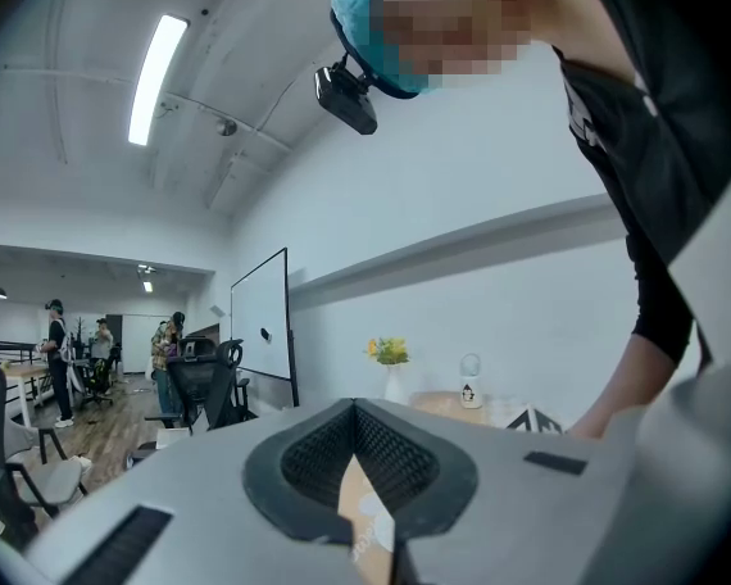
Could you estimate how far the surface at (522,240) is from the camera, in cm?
75.4
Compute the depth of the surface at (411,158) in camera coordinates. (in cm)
95.4
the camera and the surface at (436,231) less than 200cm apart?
yes
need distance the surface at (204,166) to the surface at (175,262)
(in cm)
134.5
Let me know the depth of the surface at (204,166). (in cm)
177.9
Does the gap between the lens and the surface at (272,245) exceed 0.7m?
yes
